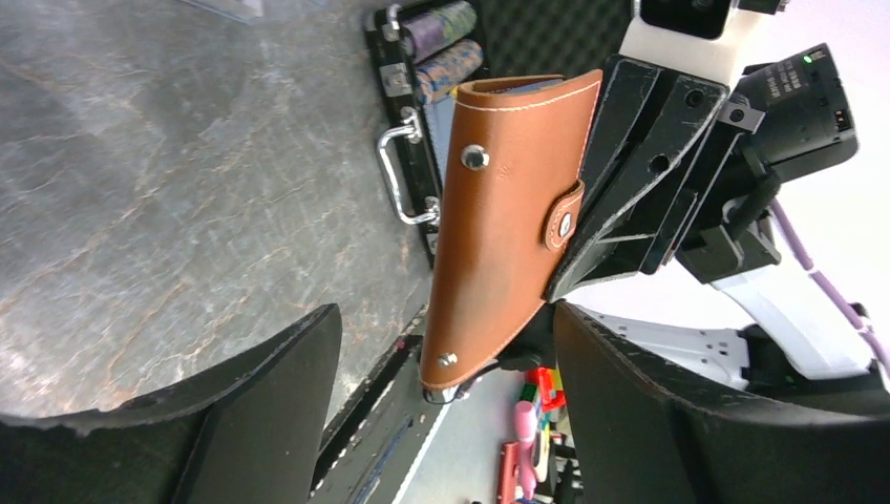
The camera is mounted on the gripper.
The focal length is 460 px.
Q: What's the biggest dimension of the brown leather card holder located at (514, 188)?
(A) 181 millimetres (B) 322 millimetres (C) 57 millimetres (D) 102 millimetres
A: (D) 102 millimetres
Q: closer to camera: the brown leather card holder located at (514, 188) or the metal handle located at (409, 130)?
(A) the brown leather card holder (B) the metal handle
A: (A) the brown leather card holder
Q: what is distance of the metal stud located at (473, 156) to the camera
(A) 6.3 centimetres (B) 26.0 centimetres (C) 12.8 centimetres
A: (C) 12.8 centimetres
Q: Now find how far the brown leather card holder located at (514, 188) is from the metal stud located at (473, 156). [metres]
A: 0.020 metres
